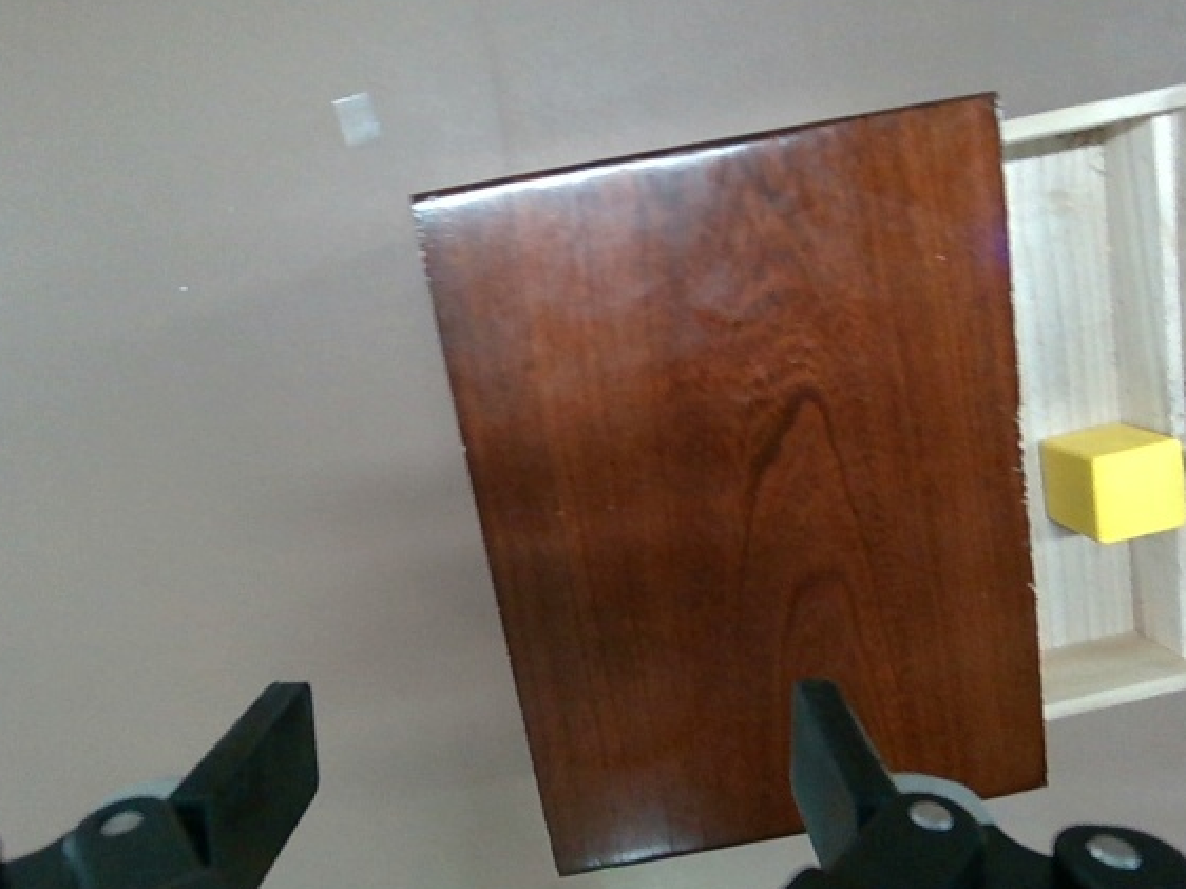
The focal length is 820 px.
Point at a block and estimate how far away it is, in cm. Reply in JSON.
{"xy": [1115, 484], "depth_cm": 42.8}
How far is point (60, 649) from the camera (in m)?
0.603
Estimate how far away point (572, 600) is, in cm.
38.6
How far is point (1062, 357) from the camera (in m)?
0.462
